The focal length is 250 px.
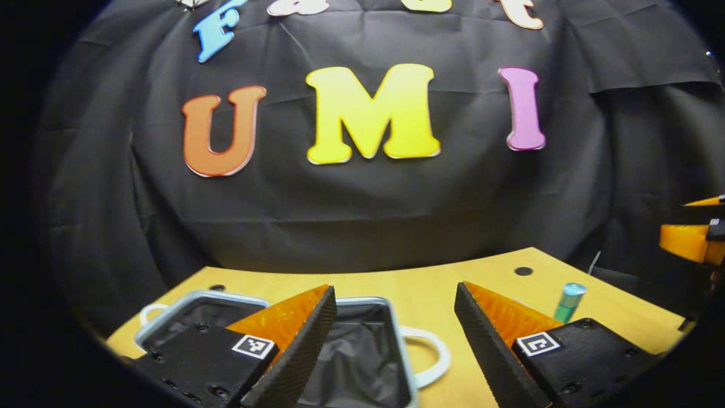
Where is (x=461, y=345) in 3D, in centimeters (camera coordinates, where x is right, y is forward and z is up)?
(14.8, 30.6, -27.2)

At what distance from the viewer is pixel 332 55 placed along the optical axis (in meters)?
0.52

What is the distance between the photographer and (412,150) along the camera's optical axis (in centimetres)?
53.7

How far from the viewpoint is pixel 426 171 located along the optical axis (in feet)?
1.78

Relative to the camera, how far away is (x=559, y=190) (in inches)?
20.05

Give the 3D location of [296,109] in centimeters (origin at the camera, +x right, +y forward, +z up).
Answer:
(-17.6, 54.6, 26.4)

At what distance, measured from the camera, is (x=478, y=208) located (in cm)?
54.7

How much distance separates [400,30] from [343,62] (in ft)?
0.65

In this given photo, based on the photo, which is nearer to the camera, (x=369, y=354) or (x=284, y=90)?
(x=369, y=354)

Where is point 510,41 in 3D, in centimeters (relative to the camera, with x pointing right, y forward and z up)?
(42.4, 45.1, 55.7)

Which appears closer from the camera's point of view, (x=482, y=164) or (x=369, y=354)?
(x=369, y=354)

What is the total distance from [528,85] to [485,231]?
1.613 feet

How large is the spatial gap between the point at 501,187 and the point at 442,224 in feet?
0.62

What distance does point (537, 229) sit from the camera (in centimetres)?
54.0

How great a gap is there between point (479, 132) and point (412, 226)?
0.32 m

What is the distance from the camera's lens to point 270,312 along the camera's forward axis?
105mm

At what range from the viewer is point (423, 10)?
1.528ft

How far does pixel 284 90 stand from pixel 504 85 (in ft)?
1.96

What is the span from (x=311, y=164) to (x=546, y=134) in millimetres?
644

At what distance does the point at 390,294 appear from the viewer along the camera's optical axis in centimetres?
50.7
